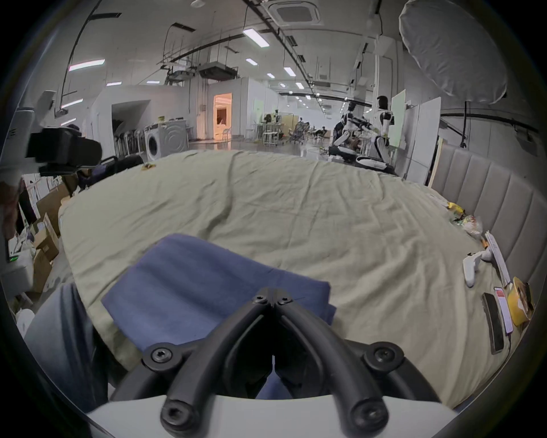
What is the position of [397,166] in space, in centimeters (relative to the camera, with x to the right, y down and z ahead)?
(298.8, -128.3, 301.4)

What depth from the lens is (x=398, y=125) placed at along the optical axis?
242.1 cm

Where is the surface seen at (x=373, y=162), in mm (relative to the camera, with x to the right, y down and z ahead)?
(1696, -970, 2295)

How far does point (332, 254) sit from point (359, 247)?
0.064 metres

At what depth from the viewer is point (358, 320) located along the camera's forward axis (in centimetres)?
15.1

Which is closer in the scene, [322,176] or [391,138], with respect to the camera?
[322,176]

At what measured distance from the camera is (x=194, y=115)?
5.773m

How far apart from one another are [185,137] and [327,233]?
293.5 centimetres

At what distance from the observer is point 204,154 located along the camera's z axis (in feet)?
3.108

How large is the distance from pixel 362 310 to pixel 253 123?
7475 mm

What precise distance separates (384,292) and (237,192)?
398 mm

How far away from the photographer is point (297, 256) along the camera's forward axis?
241 millimetres

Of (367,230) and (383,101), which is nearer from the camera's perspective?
(367,230)

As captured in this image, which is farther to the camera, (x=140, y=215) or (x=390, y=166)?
(x=390, y=166)

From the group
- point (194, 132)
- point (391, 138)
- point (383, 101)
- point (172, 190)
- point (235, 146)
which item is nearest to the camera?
point (172, 190)

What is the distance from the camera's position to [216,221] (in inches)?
11.91

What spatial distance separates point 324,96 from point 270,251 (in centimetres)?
795.2

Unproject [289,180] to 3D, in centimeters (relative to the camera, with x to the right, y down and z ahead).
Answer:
(5.4, -13.0, 53.3)

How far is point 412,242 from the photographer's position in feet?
0.912

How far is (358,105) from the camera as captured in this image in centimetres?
516.6

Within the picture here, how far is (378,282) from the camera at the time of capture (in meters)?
0.198

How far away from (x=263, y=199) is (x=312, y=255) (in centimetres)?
20.5

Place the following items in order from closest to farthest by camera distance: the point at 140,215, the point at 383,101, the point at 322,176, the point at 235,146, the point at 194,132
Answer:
the point at 140,215
the point at 322,176
the point at 383,101
the point at 235,146
the point at 194,132
